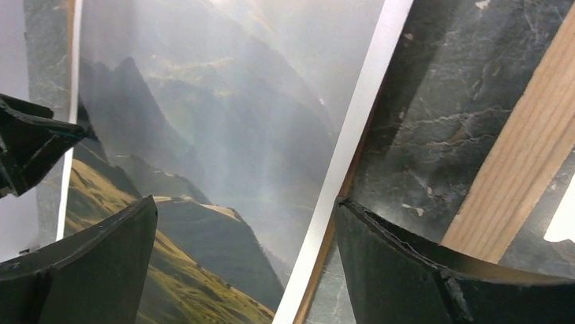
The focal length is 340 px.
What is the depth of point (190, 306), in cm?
26.6
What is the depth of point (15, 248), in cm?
55.5
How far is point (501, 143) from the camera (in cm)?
11.1
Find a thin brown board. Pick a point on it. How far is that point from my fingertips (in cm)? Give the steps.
Where the fingertips would meet: pixel (243, 204), depth: about 15.0 cm
Thin brown board: pixel (543, 129), depth: about 10.4 cm
Ahead = object depth - fingertip depth = 10.4 - 15.0 = -4.6 cm
Right of the fingertips: about 9.3 cm
Down from the fingertips: about -2.8 cm
Total distance = sqrt(ahead^2 + right^2 + down^2) = sqrt((-4.6)^2 + 9.3^2 + (-2.8)^2) = 10.7 cm
